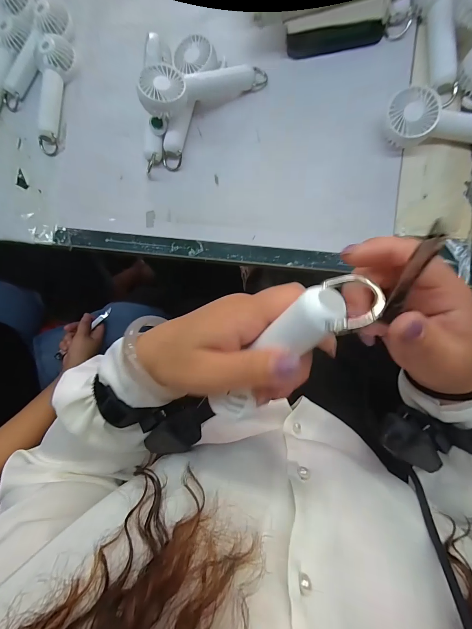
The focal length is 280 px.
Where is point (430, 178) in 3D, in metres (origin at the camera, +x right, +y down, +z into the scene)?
(0.227, -0.159, 0.325)

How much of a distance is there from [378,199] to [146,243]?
299 millimetres

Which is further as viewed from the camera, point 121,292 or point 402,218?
point 121,292

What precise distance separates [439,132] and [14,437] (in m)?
0.704

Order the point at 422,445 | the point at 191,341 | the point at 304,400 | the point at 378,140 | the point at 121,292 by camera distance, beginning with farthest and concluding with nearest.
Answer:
1. the point at 121,292
2. the point at 378,140
3. the point at 304,400
4. the point at 422,445
5. the point at 191,341

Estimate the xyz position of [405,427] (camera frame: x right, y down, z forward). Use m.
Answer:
(0.139, 0.092, 0.227)

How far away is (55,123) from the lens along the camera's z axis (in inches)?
15.83

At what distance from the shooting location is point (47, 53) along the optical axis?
391 mm

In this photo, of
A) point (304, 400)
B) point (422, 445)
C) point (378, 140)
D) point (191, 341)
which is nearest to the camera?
point (191, 341)

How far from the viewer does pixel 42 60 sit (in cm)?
39.3

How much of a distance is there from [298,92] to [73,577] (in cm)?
50.9

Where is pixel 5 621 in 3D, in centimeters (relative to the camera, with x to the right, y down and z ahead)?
(-10.2, 13.5, 12.3)

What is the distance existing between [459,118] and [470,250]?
0.148 m

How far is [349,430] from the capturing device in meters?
0.316

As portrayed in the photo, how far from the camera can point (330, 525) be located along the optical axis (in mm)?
194

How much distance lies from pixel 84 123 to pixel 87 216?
0.141m

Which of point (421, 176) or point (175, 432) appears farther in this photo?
point (421, 176)

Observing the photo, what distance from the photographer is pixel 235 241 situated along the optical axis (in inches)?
14.05

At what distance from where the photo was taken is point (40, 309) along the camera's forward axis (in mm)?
686

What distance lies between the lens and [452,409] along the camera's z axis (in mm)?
207

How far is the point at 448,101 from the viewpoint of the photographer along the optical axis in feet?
1.065

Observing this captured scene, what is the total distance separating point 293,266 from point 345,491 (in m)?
0.237

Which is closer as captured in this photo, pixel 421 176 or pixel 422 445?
pixel 422 445
